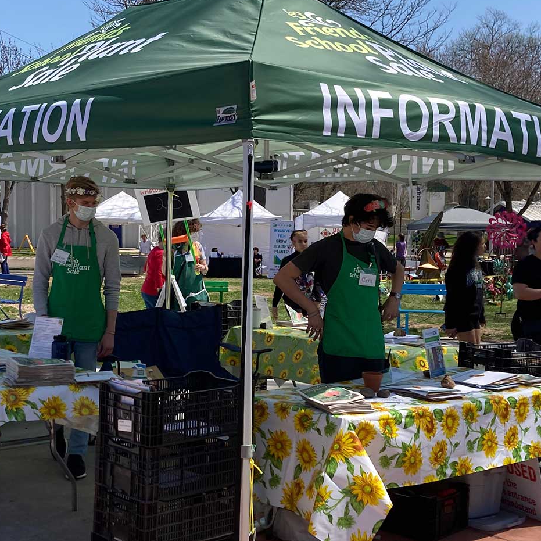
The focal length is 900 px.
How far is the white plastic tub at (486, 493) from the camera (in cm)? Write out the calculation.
Edges: (484, 470), (484, 516)
Physical size ≈ 25.6 cm
Size in the image = 516 - 470 = 46 px
Distance from the camera = focal length × physical size / size in the image = 900 × 25.6 / 46 = 500.9 cm
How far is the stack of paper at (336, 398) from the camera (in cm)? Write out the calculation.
Edges: (298, 393), (372, 407)
Physical size ≈ 35.0 cm
Size in the image = √((372 - 298)² + (407 - 393)²) = 75 px
Distance from the camera = focal length × physical size / size in the image = 900 × 35.0 / 75 = 420.0 cm
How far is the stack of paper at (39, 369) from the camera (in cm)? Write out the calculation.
Edges: (5, 371), (75, 371)
Physical size ≈ 34.5 cm
Size in the image = 75 - 5 = 70 px
Distance from the camera = focal length × physical size / size in the image = 900 × 34.5 / 70 = 443.6 cm
